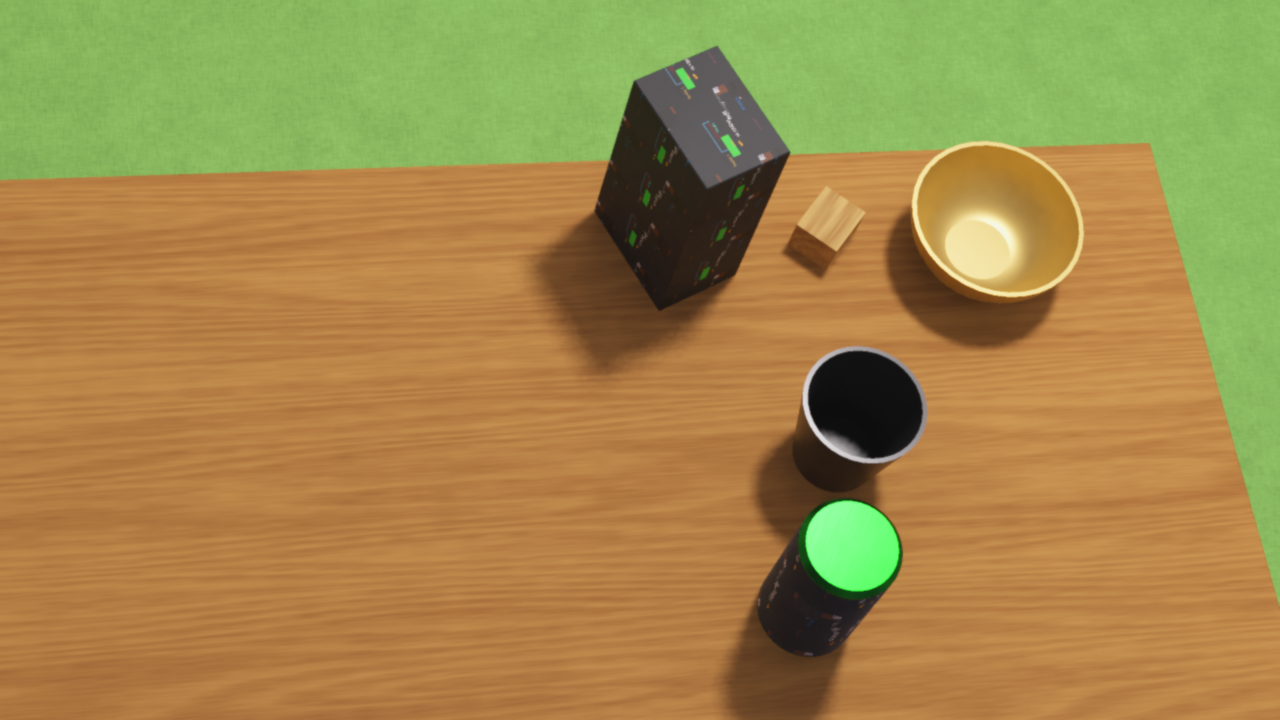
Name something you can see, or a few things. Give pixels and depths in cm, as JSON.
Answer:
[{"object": "cup", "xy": [856, 418], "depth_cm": 143.5}, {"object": "block", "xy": [826, 228], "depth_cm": 147.5}]

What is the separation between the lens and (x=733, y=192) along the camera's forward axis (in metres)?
1.336

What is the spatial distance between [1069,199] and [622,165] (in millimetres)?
334

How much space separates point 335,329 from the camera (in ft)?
4.616

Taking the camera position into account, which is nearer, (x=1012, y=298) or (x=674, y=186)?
(x=674, y=186)

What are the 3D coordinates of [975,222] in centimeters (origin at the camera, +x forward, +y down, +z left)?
(152.9, -10.1, -24.6)

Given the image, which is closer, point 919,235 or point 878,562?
point 878,562

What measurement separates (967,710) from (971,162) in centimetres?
40.4

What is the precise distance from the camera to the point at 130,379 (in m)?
1.366

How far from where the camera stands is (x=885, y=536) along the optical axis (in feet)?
4.182

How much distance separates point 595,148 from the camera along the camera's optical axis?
243.4 centimetres

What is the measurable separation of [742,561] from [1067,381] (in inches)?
11.22

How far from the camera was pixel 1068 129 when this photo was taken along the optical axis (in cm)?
256.4

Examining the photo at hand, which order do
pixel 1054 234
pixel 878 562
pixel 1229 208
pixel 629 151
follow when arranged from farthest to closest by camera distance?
pixel 1229 208
pixel 1054 234
pixel 629 151
pixel 878 562

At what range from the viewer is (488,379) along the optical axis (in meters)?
1.410

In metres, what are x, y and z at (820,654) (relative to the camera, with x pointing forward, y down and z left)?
(1.356, 0.192, -0.118)

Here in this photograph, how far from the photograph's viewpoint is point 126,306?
54.65 inches

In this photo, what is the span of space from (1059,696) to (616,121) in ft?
4.023
